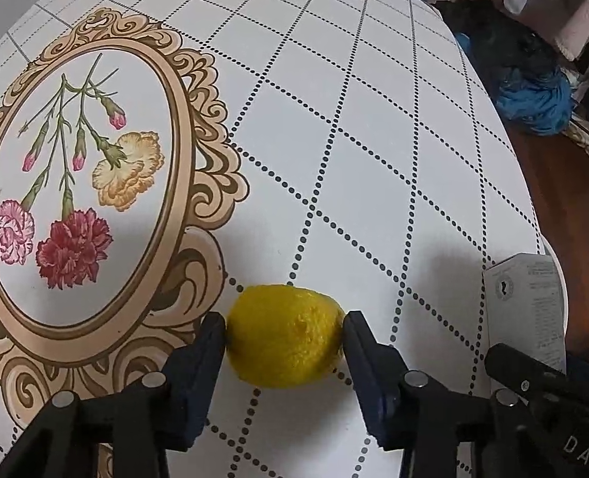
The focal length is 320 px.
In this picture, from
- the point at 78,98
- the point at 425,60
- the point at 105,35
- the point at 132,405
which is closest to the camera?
the point at 132,405

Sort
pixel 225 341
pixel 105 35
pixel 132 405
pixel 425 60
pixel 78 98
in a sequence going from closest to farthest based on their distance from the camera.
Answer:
1. pixel 132 405
2. pixel 225 341
3. pixel 78 98
4. pixel 105 35
5. pixel 425 60

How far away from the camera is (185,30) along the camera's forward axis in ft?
0.701

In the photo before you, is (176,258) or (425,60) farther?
(425,60)

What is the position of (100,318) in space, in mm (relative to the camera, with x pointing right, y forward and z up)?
(-92, 128, -38)

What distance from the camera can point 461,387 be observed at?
142 millimetres

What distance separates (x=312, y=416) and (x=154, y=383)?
0.085 meters

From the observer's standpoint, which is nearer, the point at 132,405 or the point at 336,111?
the point at 132,405

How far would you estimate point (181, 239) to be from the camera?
149mm

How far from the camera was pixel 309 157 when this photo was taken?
17.9 cm

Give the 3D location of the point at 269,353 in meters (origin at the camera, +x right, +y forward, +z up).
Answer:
(-0.008, 0.102, -0.039)

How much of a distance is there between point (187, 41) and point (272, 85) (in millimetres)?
89

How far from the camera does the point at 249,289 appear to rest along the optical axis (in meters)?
0.117

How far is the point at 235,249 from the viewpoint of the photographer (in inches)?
5.97

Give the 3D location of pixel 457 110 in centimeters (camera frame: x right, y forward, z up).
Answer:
(13.8, 22.5, 10.7)

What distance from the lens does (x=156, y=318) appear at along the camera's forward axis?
13.3 centimetres

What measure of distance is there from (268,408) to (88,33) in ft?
1.094

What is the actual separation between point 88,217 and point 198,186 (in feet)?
0.211

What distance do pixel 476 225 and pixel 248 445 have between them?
18.2 cm

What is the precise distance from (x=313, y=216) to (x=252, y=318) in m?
0.075

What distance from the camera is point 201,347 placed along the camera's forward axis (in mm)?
89

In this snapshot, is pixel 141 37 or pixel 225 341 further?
pixel 141 37

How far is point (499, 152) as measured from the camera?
21.6 centimetres
